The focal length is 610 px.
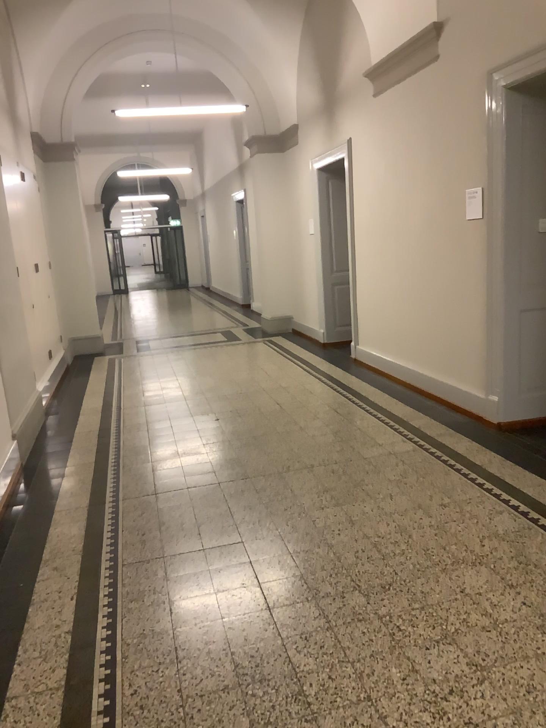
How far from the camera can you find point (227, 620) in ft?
8.05

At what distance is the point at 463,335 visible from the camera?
4.83 meters

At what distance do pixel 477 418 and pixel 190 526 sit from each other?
2.51 meters

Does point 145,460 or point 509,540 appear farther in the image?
point 145,460

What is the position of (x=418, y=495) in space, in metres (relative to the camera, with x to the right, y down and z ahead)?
(0.84, 0.79, 3.47)

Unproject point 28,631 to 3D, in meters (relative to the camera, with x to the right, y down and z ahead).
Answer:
(-1.00, 1.13, 2.48)

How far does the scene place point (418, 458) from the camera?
13.2ft

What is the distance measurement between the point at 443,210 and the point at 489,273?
0.81 m

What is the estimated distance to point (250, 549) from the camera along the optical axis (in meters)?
3.01

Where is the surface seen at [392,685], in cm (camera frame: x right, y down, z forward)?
(41, 111, 205)

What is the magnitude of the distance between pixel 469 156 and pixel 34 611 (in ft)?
13.1

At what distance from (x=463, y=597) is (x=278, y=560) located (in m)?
0.85

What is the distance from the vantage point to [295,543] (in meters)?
3.03

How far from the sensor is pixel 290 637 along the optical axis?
2326mm

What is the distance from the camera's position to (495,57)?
4074 millimetres

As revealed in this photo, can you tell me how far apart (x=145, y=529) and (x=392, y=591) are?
1401mm

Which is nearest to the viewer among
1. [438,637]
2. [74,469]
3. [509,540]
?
[438,637]

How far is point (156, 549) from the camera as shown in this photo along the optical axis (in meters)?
3.06

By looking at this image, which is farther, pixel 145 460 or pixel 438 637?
pixel 145 460

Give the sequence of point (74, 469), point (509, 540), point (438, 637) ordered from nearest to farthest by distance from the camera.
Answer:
point (438, 637)
point (509, 540)
point (74, 469)

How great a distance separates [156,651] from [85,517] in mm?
1347

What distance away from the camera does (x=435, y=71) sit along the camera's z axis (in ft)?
15.5
